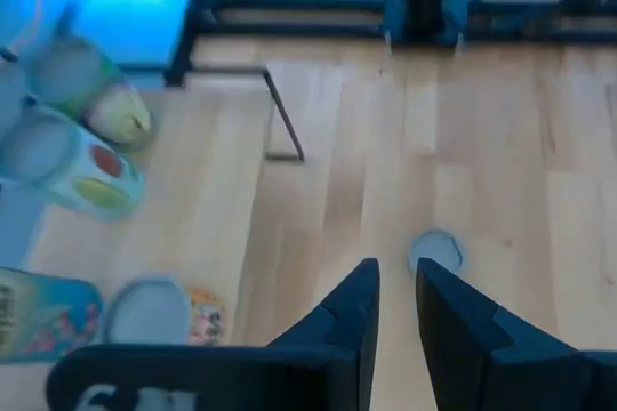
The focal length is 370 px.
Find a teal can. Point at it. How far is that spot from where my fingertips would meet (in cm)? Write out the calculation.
Where the fingertips would meet: pixel (395, 273), depth ≈ 11.0 cm
Teal can: pixel (46, 307), depth ≈ 25.8 cm
Ahead = object depth - fingertip depth = 25.8 - 11.0 = 14.8 cm
Right of the fingertips ≈ -23.2 cm
Down from the fingertips ≈ 5.0 cm
Straight-line distance = √(ahead² + right² + down²) = √(14.8² + (-23.2)² + 5.0²) = 28.0 cm
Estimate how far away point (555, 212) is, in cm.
46.5
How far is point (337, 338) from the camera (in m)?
0.061
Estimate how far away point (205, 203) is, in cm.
33.9
